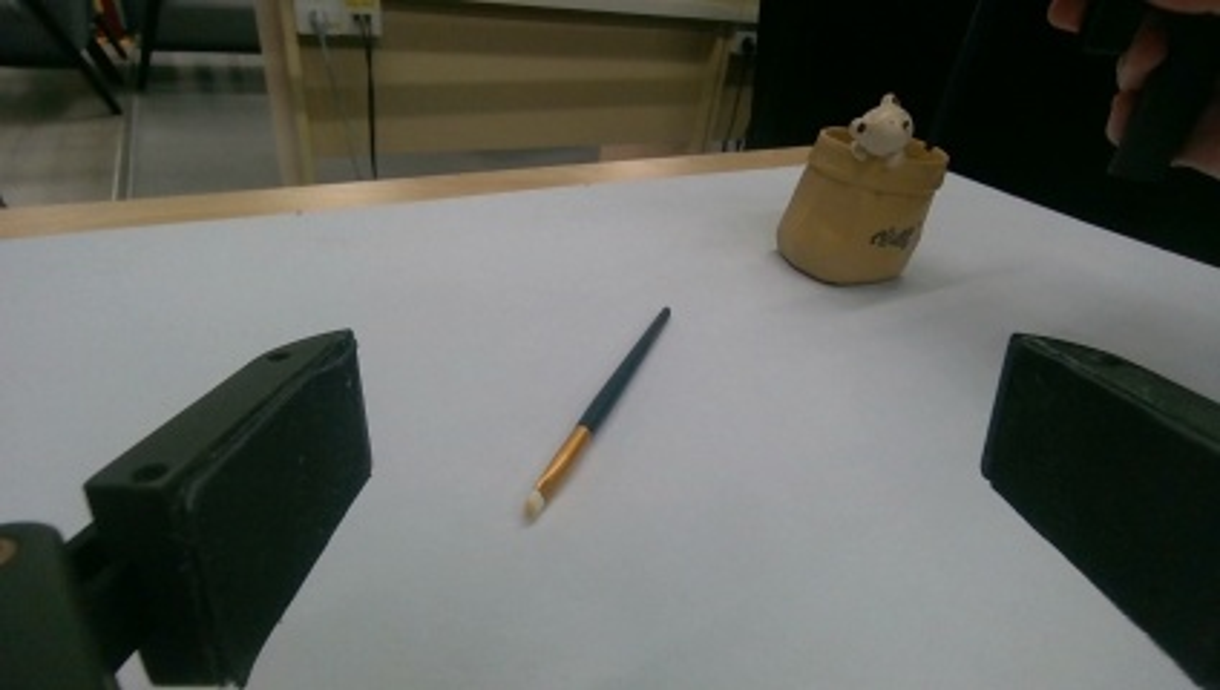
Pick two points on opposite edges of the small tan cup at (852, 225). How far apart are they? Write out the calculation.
Actual span ~ 7.2 cm
Endpoints: (829, 280), (881, 158)
Span in pixels = sqrt((881 - 829)**2 + (280 - 158)**2) = 133 px
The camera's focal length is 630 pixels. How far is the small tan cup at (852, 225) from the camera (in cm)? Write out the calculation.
Distance = focal length * actual span / span in pixels = 630 * 7.2 / 133 = 34.1 cm
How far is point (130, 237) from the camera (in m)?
0.318
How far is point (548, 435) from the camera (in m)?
0.234
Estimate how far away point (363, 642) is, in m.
0.160
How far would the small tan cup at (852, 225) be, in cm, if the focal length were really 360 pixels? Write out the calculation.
Distance = focal length * actual span / span in pixels = 360 * 7.2 / 133 = 19.5 cm
